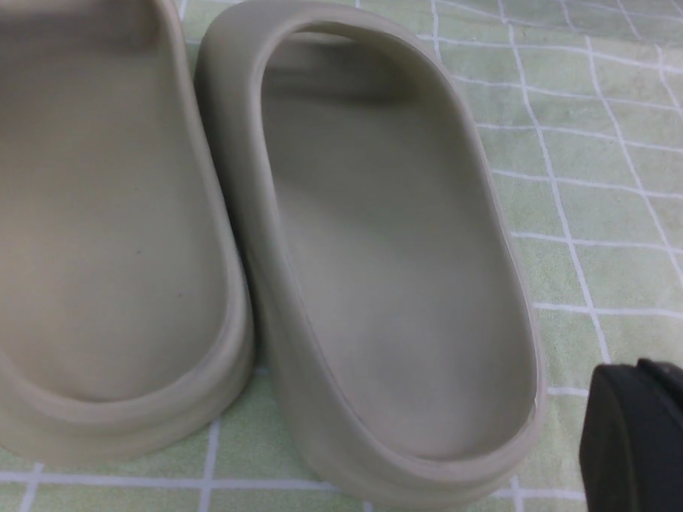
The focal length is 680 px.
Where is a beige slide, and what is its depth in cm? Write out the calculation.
Pixel: (367, 256)
Opposite edges: (251, 280), (498, 215)
Size in the image = √((498 − 251)² + (280 − 215)²) = 255 px
True size ≈ 9.3 cm
Distance from the camera = focal length × true size / size in the image = 680 × 9.3 / 255 = 24.8 cm
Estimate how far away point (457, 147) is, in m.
0.27
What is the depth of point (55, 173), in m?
0.26
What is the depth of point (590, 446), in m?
0.11
